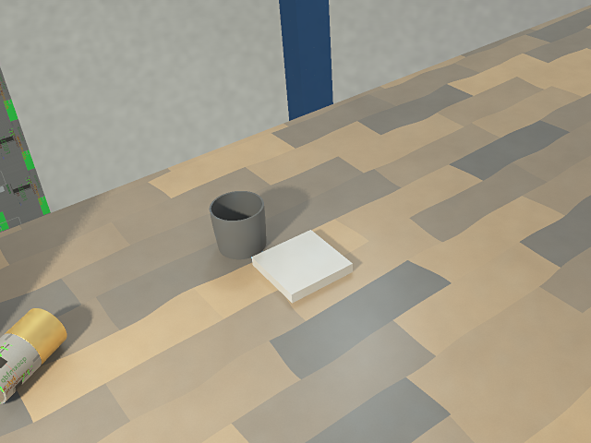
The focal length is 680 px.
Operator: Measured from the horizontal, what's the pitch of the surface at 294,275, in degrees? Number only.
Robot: 0
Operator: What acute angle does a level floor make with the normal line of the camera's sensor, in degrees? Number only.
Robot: 36
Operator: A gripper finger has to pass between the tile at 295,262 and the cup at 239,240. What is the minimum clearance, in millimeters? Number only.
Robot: 9
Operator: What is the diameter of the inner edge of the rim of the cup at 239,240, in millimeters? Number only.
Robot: 43
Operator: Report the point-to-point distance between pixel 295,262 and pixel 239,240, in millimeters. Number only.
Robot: 50
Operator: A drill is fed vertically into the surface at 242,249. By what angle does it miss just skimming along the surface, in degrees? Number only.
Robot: 4
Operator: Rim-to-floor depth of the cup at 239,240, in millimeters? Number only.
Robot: 38
